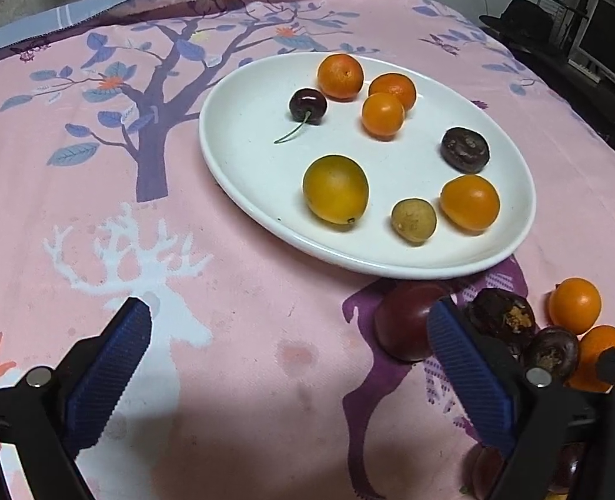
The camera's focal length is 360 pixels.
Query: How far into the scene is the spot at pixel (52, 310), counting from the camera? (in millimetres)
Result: around 162 mm
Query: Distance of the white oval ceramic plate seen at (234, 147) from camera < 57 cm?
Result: yes
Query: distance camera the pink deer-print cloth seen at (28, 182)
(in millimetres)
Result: around 207 mm
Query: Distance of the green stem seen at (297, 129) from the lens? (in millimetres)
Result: around 272 mm
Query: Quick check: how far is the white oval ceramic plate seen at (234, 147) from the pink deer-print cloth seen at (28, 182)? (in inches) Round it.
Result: around 6 in
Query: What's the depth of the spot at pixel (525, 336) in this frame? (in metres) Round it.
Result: around 0.16 m
